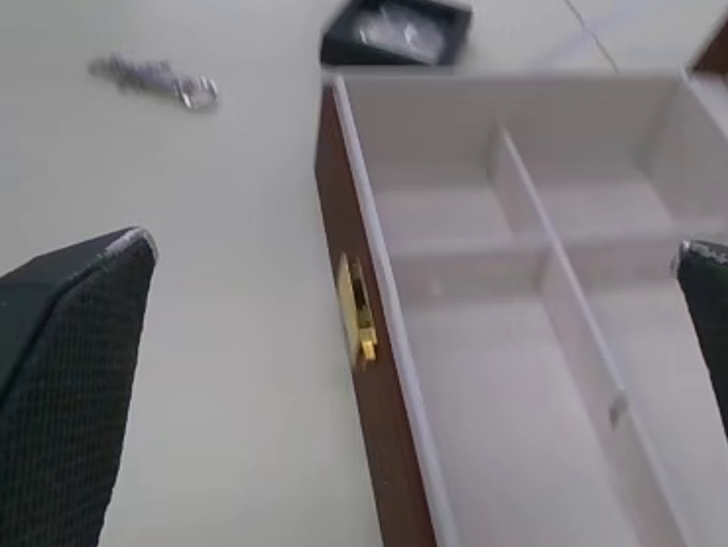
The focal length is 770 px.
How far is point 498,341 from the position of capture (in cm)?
31.6

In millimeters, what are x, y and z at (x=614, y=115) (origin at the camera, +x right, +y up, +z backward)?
(124, 78, -375)

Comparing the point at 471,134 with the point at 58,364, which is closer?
the point at 58,364

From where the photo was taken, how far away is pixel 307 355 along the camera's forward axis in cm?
30.4

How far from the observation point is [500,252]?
12.63 inches

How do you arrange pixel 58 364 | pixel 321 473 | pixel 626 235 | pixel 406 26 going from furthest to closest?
pixel 406 26 → pixel 626 235 → pixel 321 473 → pixel 58 364

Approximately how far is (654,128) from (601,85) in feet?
0.134

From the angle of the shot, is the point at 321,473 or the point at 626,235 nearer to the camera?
the point at 321,473

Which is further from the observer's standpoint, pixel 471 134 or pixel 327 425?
pixel 471 134

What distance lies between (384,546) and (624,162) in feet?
0.762

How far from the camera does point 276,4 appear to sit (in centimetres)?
46.1

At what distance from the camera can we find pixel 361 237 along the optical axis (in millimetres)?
286

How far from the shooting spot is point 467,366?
307 millimetres

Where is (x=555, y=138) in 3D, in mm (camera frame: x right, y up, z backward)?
(94, 66, -375)

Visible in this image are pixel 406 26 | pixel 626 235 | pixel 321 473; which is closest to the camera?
pixel 321 473

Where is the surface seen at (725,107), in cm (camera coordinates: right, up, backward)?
(17.2, 7.9, -36.0)

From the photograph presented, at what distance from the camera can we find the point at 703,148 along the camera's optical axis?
354 mm

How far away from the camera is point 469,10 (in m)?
0.451

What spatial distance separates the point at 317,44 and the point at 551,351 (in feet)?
0.761

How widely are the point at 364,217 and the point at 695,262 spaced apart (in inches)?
7.36

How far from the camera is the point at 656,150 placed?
384mm

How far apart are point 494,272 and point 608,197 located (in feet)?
0.307

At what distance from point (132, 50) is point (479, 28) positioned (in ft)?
0.691
